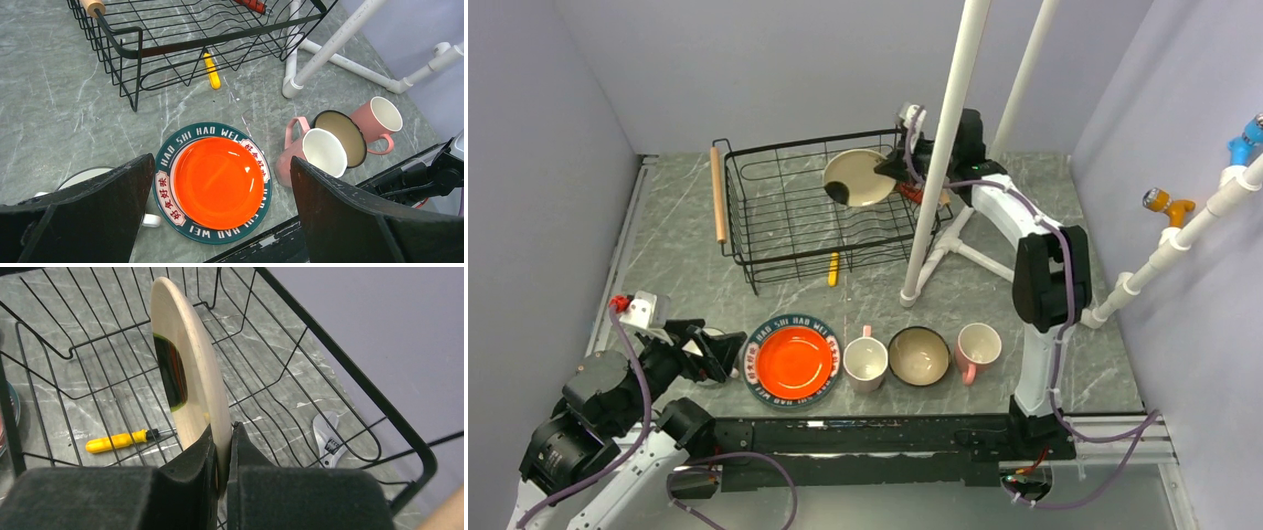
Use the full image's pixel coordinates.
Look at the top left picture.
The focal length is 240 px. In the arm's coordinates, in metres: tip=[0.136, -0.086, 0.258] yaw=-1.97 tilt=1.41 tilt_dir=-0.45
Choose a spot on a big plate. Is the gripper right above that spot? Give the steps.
Big plate: at (163, 181)
Going straight down, the gripper lands at: (172, 218)
Offset right in the picture ≈ -0.020 m
Offset up in the picture ≈ 0.055 m
Picture right, in the arm's axes = (cos(yaw), sin(yaw)) = (cos(-1.97), sin(-1.97)) = (-0.389, -0.921)
Picture up, in the arm's axes = (-sin(yaw), cos(yaw)) = (0.921, -0.389)
Move = offset right × picture right + offset up × picture up = -0.020 × (-0.389, -0.921) + 0.055 × (0.921, -0.389) = (0.058, -0.003) m
Target = tip + move = (0.136, -0.086) + (0.058, -0.003) = (0.194, -0.089) m
Length of the move = √(0.058² + (-0.003)²) = 0.058 m
Lined up (within 0.02 m)? 0.058 ≥ 0.02, so no
